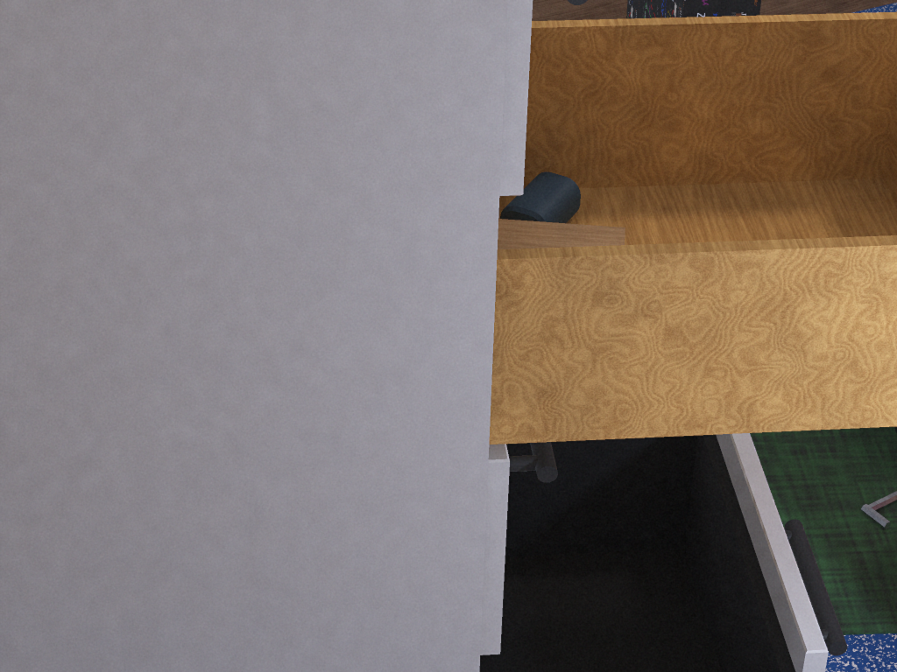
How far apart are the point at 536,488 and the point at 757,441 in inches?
8.59

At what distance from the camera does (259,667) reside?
1.007m

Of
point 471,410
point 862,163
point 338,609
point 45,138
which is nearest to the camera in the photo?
point 45,138

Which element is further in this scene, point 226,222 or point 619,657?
point 619,657

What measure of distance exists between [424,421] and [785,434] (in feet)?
1.800

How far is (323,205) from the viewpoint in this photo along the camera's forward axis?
0.859 m

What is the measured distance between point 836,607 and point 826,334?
0.384 meters

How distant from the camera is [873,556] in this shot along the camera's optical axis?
1316mm

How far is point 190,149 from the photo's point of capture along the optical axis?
2.746ft

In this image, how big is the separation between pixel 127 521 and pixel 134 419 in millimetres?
59

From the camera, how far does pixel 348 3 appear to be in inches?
31.76

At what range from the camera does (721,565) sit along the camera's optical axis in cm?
120.2

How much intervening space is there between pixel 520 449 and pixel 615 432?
289 mm

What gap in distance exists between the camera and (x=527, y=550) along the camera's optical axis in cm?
129.3

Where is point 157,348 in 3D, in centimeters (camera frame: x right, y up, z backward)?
(-12.7, -0.6, -89.2)

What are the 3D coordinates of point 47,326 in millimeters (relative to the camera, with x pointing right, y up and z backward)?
(-172, 4, -880)

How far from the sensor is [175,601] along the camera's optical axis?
97.7 centimetres

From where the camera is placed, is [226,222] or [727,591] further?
[727,591]

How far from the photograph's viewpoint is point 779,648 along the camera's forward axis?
1.087 m

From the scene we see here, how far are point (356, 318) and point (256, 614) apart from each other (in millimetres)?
178

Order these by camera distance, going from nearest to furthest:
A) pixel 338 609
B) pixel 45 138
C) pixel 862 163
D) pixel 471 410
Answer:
1. pixel 45 138
2. pixel 471 410
3. pixel 338 609
4. pixel 862 163

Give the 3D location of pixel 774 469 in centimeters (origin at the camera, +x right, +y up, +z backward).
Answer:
(22.1, -9.0, -138.8)

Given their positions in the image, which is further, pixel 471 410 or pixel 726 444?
pixel 726 444
